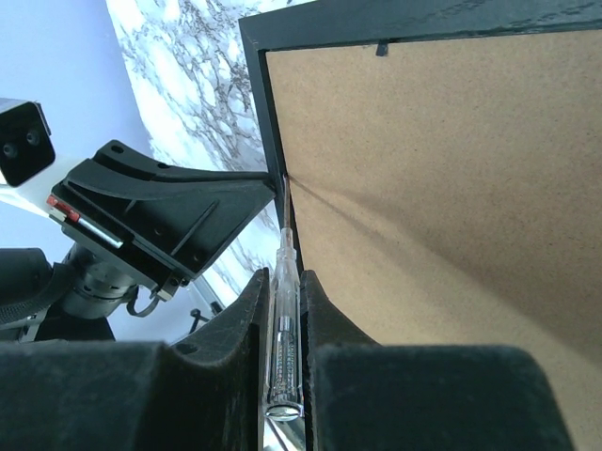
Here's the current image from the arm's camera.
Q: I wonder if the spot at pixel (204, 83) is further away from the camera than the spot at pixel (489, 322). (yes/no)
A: Yes.
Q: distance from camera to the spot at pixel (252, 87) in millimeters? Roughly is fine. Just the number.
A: 201
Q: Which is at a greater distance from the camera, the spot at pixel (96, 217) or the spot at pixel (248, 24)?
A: spot at pixel (96, 217)
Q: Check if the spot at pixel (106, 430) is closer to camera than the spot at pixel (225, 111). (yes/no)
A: Yes.
